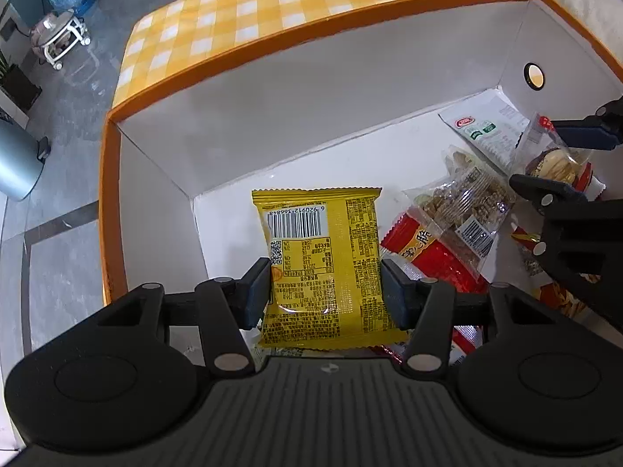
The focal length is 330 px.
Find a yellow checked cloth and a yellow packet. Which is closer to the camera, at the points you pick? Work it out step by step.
Yellow checked cloth: pixel (262, 3), depth: about 35.9 cm
Yellow packet: pixel (326, 303), depth: about 14.0 cm
Comparison: 14.0 < 35.9
Closer: yellow packet
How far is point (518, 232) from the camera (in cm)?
17.8
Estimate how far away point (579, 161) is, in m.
0.151
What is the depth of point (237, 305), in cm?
10.0
